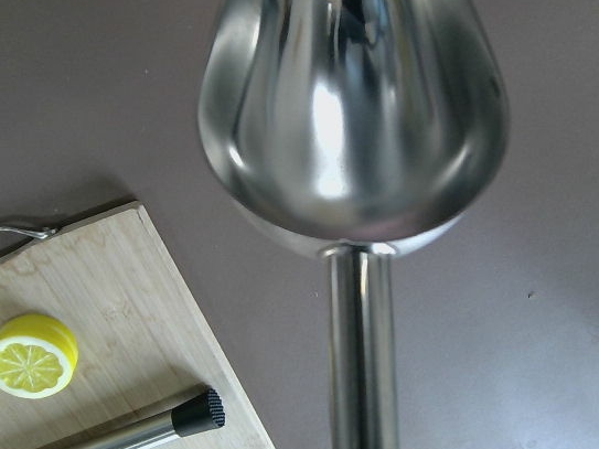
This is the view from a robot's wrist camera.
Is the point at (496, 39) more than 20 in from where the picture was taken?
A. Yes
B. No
B.
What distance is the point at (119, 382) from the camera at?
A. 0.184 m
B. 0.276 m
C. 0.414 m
C.
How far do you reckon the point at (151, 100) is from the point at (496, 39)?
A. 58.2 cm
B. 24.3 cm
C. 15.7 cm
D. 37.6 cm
B.
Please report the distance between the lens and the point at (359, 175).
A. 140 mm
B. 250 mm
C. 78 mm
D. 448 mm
A.
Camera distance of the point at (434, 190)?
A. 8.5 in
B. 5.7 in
B.
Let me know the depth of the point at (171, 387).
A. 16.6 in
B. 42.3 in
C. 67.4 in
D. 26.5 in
A.
